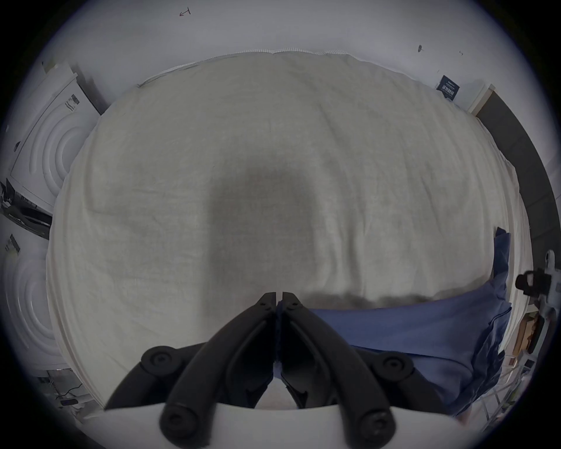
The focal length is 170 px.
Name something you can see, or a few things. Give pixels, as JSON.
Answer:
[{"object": "shirt", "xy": [395, 329]}]

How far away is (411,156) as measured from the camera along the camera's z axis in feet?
0.613

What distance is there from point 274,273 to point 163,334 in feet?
0.464

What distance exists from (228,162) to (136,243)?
5.94 inches

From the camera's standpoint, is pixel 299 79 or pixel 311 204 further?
pixel 299 79

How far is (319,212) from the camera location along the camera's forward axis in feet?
0.521

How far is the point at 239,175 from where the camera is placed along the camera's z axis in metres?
0.173

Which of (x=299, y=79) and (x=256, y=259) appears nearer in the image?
(x=256, y=259)

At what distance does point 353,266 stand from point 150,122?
41.8 centimetres

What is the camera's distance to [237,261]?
5.74 inches

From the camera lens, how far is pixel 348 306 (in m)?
0.131

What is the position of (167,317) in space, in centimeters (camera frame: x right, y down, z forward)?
(-11.7, 9.6, 12.7)

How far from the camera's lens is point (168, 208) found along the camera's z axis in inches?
6.38

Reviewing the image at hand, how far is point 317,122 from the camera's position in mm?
201

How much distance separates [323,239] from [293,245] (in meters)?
0.028

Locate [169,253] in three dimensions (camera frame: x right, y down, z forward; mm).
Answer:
(-117, 30, 147)

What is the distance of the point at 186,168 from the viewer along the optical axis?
0.585ft

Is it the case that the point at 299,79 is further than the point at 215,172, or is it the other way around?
the point at 299,79
